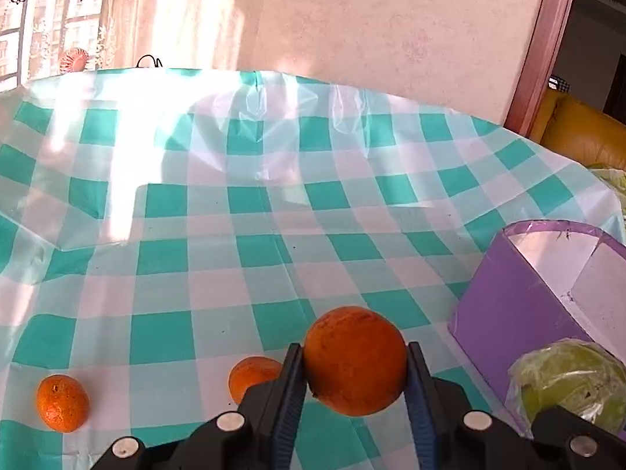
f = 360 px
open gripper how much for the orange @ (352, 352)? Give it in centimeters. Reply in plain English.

About 3.2 centimetres across.

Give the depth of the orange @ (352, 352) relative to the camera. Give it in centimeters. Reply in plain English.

10.6 centimetres or so.

